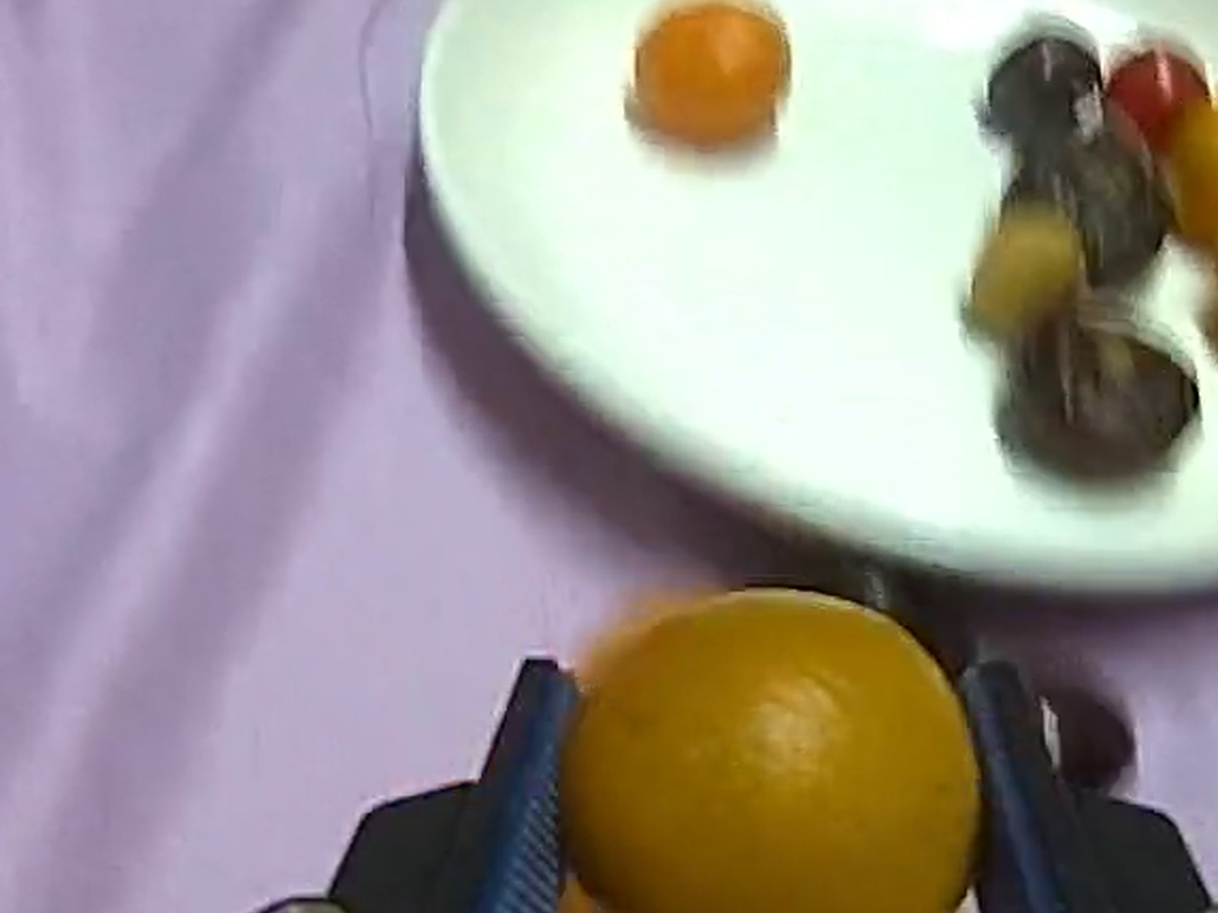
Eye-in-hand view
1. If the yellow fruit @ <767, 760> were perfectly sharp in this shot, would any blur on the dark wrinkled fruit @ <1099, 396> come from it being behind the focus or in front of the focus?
behind the focus
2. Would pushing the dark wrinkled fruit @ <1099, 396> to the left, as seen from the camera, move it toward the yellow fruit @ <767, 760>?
yes
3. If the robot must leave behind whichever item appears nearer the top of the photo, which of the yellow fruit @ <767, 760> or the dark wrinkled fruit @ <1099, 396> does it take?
the yellow fruit
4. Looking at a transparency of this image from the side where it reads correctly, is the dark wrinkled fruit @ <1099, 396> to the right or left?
right
